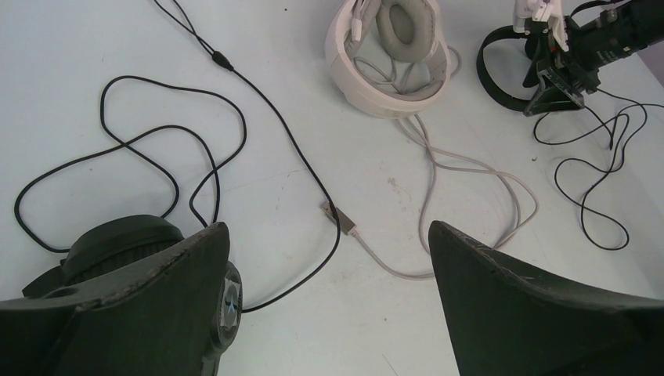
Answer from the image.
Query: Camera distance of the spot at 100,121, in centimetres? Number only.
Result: 41.5
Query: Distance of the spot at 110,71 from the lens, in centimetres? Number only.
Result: 44.4
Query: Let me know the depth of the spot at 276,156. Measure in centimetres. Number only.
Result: 43.9
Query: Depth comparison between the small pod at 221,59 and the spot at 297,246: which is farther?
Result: small pod at 221,59
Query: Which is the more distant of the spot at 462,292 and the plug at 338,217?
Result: plug at 338,217
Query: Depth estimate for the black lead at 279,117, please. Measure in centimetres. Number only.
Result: 46.1
